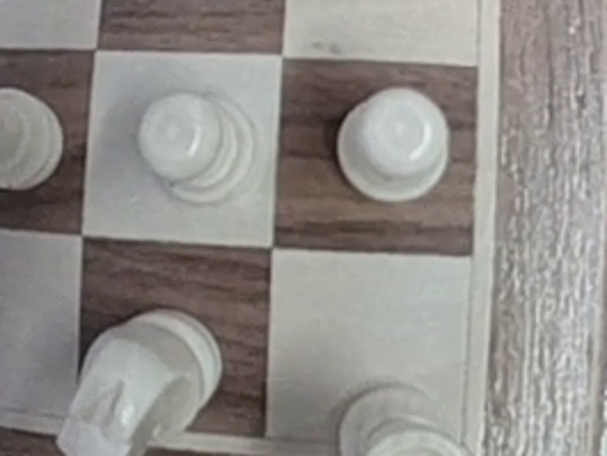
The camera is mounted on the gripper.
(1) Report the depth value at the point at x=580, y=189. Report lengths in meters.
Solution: 0.118 m.
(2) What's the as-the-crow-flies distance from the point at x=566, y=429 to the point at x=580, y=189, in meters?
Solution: 0.038 m.
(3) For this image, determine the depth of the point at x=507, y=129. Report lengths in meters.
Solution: 0.118 m.
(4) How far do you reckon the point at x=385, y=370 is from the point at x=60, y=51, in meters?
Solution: 0.072 m.
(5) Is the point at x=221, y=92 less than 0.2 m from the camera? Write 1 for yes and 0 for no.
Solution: 1
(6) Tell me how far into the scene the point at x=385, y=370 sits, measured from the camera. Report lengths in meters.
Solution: 0.119 m.
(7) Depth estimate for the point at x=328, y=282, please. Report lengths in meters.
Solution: 0.120 m.
